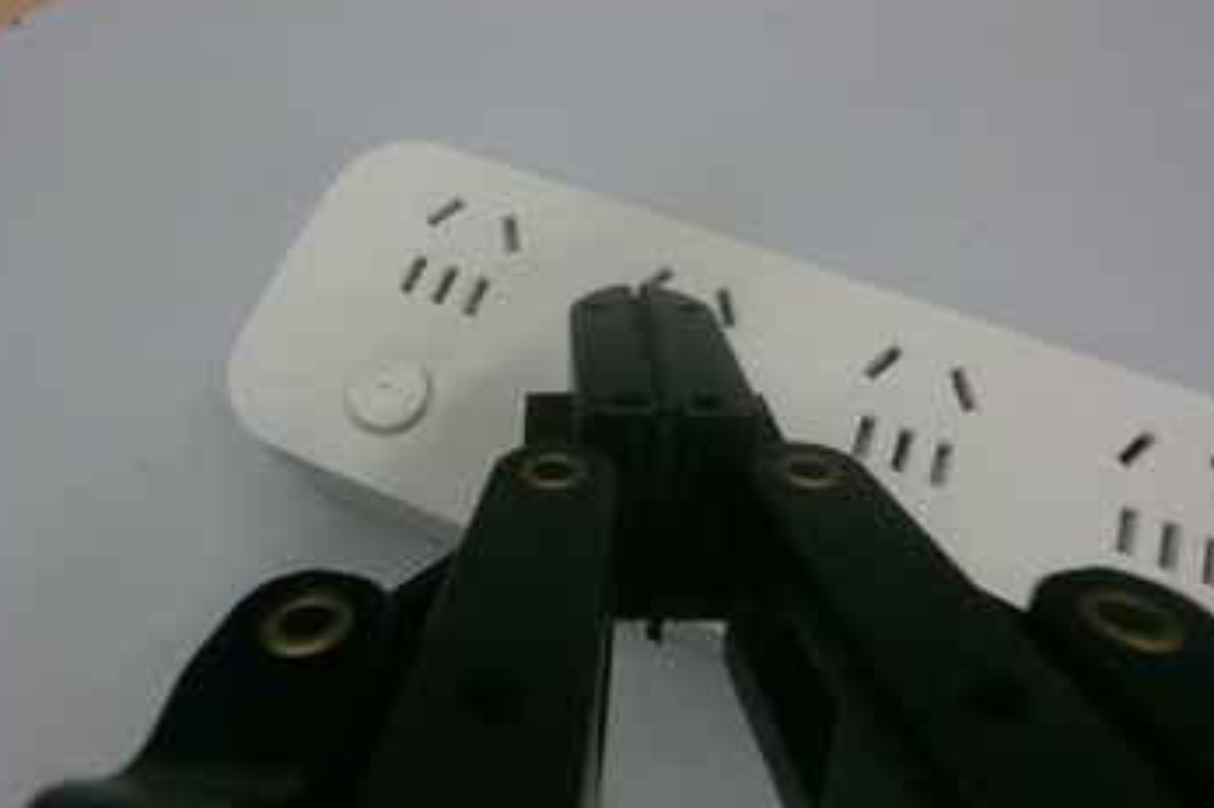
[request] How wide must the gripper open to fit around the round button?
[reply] Around 1.5 cm across.
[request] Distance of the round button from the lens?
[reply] I'd say 13.0 cm.
